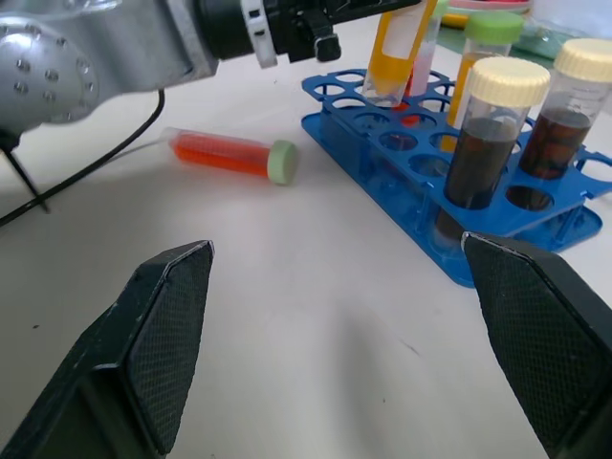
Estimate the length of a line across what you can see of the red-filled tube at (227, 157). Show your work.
True size ≈ 10.2 cm
Edge pixels: (174, 152), (296, 164)
Apparent size = √((296 - 174)² + (164 - 152)²) = 123 px
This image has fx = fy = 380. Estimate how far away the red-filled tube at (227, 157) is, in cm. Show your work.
Distance = focal length · true size / apparent size = 380 · 10.2 / 123 = 31.5 cm
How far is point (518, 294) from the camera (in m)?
0.075
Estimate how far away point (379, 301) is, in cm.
20.9
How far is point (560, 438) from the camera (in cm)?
6.4
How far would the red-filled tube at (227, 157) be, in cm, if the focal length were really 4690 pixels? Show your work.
Distance = focal length · true size / apparent size = 4690 · 10.2 / 123 = 388.9 cm
